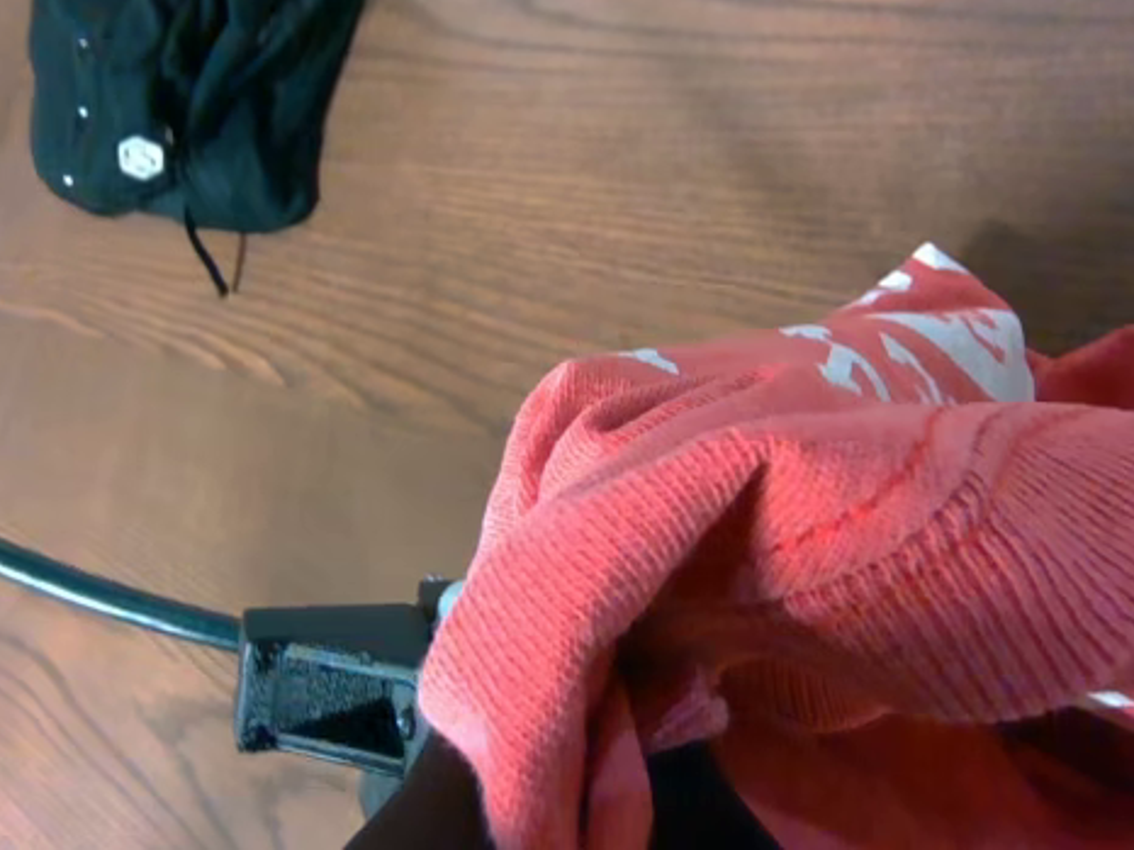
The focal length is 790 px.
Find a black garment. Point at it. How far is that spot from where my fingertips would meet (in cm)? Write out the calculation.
Where the fingertips would meet: pixel (570, 698), depth ≈ 9.5 cm
Black garment: pixel (186, 59), depth ≈ 43.9 cm
Forward = object depth - fingertip depth = 43.9 - 9.5 = 34.4 cm
Right of the fingertips ≈ -21.6 cm
Down from the fingertips ≈ -23.0 cm
Straight-line distance = sqrt(forward^2 + right^2 + down^2) = sqrt(34.4^2 + (-21.6)^2 + (-23.0)^2) = 46.7 cm
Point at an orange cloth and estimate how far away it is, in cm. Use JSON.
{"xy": [848, 546], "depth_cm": 7.8}
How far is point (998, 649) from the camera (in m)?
0.077
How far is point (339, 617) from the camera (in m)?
0.133
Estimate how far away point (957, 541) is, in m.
0.076
